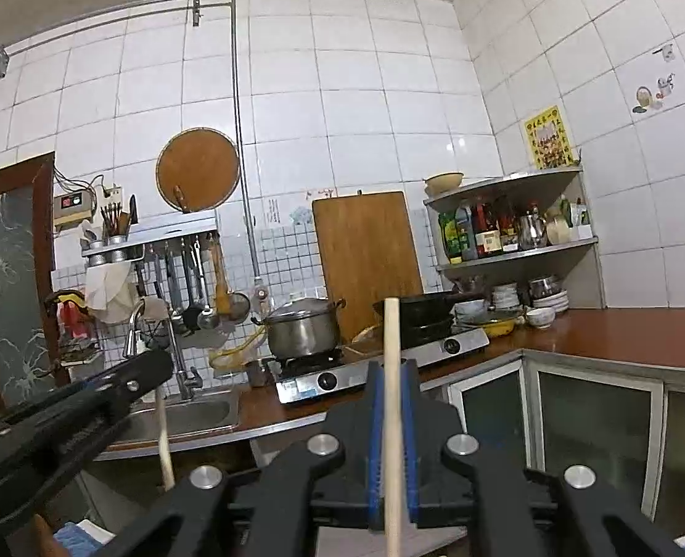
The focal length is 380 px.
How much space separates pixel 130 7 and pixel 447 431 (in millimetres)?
2289

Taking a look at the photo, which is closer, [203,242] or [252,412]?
[252,412]

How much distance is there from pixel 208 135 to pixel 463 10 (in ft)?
5.584

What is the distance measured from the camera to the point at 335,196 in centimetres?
164.9

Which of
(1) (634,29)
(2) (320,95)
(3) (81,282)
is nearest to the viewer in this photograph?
(1) (634,29)

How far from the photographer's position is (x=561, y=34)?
1245 mm

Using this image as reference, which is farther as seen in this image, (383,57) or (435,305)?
(383,57)

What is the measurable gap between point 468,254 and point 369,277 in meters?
0.462

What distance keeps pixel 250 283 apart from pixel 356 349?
0.517 metres

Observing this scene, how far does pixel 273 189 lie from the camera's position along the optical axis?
5.172 feet

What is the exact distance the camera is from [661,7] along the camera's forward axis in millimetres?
731

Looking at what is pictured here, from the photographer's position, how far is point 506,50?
1.619m

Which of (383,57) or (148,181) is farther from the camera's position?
(383,57)

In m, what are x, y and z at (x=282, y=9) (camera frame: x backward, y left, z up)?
(-1.618, 0.364, 1.399)

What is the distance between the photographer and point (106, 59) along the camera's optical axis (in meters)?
1.374

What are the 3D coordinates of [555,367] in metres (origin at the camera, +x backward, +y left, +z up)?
(-1.018, -0.651, -0.282)

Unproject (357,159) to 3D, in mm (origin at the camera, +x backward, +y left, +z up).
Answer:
(-1685, -63, 544)

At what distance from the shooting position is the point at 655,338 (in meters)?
0.825

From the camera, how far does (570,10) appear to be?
3.753 feet

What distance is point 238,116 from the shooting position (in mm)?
1539

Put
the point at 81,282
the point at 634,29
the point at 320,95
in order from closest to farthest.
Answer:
the point at 634,29 < the point at 81,282 < the point at 320,95

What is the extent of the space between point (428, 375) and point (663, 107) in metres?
1.302

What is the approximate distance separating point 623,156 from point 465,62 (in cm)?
116.2
